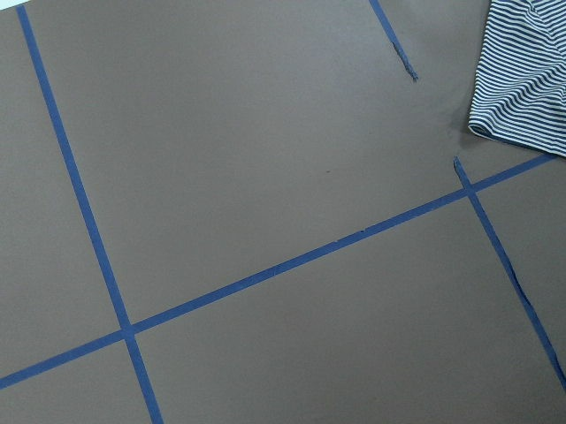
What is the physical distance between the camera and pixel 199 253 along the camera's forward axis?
438 millimetres

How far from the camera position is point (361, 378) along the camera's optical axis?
424 millimetres

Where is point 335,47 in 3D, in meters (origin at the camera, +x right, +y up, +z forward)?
(0.063, 0.203, 0.499)

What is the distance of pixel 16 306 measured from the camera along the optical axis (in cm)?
41.4

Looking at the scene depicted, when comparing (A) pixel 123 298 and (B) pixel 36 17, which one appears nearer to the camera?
(A) pixel 123 298

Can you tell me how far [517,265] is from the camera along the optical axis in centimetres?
46.0

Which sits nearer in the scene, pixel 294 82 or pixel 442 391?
pixel 442 391

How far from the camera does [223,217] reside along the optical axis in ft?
1.467

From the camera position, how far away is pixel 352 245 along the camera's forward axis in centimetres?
45.1

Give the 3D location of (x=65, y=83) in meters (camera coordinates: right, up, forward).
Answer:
(-0.247, 0.148, 0.464)

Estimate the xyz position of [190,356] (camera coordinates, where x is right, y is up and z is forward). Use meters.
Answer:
(-0.094, -0.144, 0.417)

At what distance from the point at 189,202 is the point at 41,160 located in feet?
0.548

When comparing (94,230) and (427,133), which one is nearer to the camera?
(94,230)

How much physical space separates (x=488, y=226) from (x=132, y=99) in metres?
0.429

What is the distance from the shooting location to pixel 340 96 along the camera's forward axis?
1.594 ft

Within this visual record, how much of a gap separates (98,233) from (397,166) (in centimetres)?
33.7

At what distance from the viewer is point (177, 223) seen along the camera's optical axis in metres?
0.442

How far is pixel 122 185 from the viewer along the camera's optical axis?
0.446 metres

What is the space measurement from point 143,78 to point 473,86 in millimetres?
394

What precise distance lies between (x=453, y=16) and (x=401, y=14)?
0.224 ft

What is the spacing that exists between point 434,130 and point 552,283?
216 mm
